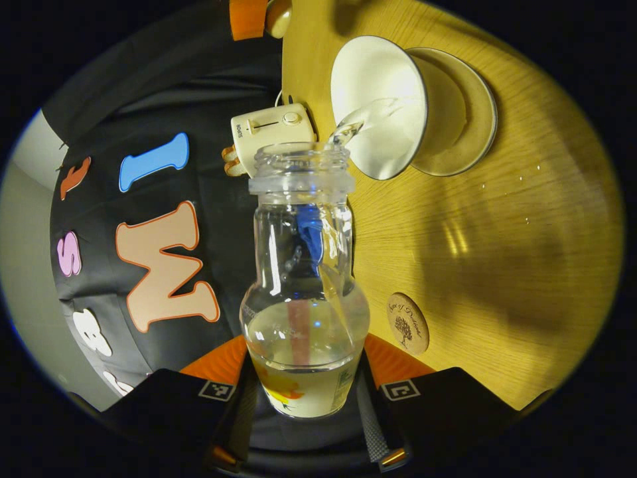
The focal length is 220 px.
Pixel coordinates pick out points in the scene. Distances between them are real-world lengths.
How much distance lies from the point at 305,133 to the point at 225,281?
0.406 meters

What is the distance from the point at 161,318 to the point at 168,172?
456 mm

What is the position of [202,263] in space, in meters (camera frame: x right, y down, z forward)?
(-0.280, 0.066, 0.458)

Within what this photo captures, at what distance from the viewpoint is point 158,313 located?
1.355 ft

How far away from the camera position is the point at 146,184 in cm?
44.3

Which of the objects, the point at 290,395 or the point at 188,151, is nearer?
the point at 290,395

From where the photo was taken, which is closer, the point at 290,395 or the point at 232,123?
the point at 290,395

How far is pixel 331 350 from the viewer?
84mm

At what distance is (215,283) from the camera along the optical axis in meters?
0.460

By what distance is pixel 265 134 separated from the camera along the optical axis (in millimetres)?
311

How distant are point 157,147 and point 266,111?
0.424 meters

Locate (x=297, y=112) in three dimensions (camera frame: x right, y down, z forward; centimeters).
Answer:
(-3.3, -25.4, 31.2)

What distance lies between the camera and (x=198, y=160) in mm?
474

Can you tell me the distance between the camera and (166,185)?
1.492 ft

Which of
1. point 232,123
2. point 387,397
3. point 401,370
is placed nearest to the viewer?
point 387,397

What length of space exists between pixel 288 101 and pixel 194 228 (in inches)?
18.02

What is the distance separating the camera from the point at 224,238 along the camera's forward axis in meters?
0.477

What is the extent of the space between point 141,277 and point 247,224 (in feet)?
1.144

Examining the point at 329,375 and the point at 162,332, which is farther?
the point at 162,332

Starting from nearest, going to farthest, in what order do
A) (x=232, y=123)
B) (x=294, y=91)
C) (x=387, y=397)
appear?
(x=387, y=397)
(x=232, y=123)
(x=294, y=91)

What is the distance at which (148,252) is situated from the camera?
0.426 meters

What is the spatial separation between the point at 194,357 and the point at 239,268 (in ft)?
1.063

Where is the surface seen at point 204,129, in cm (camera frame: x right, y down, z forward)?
(-32.0, -36.3, 46.9)
